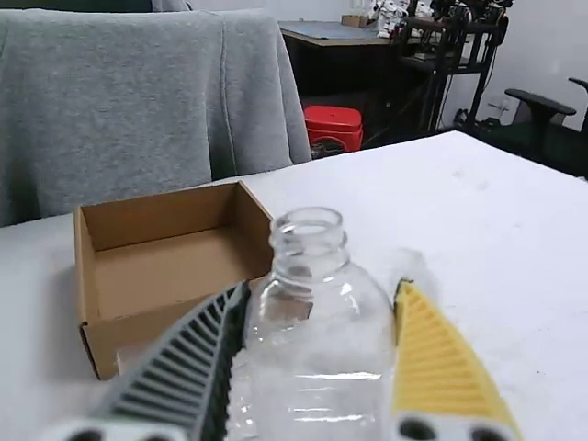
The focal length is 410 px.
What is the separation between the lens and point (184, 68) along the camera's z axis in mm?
485

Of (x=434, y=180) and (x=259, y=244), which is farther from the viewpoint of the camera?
(x=434, y=180)

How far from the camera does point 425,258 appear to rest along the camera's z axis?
46.7 cm

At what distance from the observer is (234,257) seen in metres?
0.45

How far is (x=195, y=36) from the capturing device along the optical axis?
0.48 metres

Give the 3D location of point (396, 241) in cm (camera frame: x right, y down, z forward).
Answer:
(12.2, 2.1, 49.8)

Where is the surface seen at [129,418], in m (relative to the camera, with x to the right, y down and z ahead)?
(-0.032, 0.037, 0.079)

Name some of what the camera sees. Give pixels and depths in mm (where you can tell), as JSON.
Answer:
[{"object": "box", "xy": [165, 256], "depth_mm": 453}, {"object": "clear plastic bottle", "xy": [317, 339]}]

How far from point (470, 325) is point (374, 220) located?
203 mm

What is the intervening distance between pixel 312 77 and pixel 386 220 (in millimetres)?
2019

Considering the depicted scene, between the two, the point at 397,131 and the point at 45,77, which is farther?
the point at 397,131

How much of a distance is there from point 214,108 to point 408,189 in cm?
30.7

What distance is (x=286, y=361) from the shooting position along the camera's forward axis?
0.11 metres

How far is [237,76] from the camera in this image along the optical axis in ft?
1.73

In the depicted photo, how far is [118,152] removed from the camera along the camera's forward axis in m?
0.51

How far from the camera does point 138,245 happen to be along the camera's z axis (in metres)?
0.47

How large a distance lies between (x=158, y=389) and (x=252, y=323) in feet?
0.12

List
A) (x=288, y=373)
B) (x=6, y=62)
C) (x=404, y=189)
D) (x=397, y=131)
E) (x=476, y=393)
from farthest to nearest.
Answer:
(x=397, y=131)
(x=404, y=189)
(x=6, y=62)
(x=288, y=373)
(x=476, y=393)
